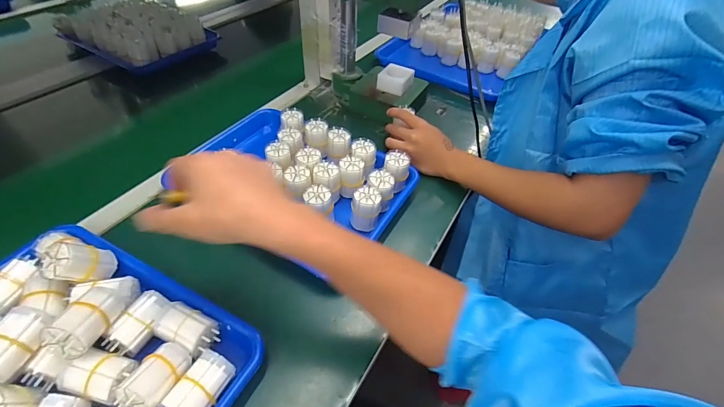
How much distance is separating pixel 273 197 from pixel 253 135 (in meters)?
0.376

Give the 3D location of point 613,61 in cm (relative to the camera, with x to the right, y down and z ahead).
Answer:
(26.7, -15.1, 36.8)

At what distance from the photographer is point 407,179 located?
54.9cm

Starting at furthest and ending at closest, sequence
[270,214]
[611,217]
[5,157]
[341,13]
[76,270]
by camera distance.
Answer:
[5,157]
[341,13]
[611,217]
[76,270]
[270,214]

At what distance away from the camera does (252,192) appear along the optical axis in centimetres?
29.5

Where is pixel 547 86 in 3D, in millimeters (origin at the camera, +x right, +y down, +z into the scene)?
(249, -157, 464)

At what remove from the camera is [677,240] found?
529 mm

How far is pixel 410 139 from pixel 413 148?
0.053 feet

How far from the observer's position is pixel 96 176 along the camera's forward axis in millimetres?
1590

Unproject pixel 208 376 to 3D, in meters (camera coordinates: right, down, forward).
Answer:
(-0.143, 0.161, 0.323)

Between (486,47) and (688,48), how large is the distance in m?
0.558

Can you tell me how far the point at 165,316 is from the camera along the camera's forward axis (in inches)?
14.08

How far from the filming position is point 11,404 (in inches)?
11.18

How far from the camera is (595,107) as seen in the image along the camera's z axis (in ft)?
1.299

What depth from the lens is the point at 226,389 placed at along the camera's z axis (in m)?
0.331

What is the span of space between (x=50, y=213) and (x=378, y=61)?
5.014 ft

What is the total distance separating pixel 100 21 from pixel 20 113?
31.38 inches

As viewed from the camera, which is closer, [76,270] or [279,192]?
[279,192]

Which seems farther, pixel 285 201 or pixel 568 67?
pixel 568 67

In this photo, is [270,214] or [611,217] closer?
[270,214]

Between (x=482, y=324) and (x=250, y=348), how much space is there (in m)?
0.233

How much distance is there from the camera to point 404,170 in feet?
1.752

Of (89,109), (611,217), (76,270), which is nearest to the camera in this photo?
(76,270)
